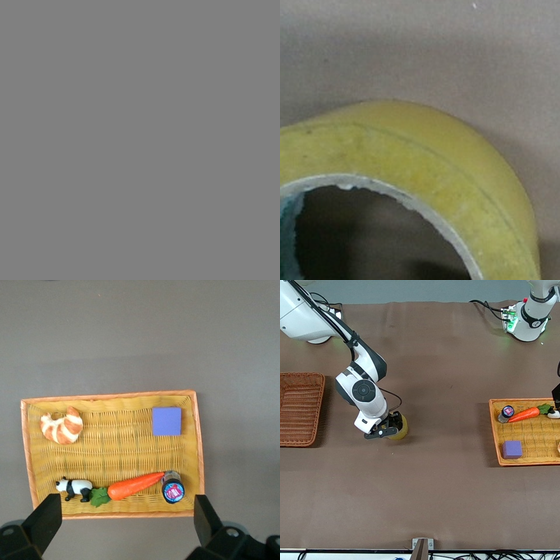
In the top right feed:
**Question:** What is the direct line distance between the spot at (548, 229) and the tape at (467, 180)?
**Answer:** approx. 5.3 centimeters

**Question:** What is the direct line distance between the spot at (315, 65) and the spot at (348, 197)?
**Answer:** approx. 4.7 centimeters

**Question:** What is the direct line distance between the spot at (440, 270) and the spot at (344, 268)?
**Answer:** approx. 3.5 centimeters

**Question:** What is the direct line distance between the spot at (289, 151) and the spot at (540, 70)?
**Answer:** approx. 7.8 centimeters

